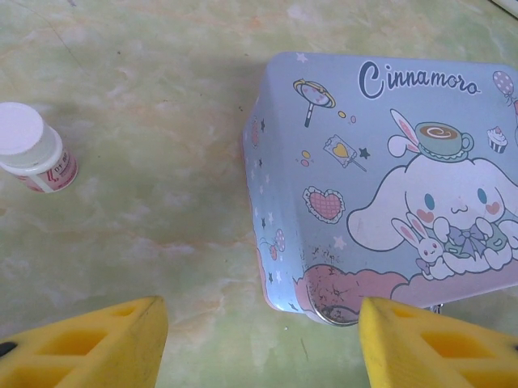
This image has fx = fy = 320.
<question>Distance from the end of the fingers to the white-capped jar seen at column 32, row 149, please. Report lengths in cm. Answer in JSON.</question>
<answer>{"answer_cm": 11.9}</answer>
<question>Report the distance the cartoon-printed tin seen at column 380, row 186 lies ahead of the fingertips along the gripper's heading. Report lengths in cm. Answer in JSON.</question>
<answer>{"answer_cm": 6.4}</answer>
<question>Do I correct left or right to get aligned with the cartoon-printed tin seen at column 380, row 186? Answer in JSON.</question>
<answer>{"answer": "right"}</answer>
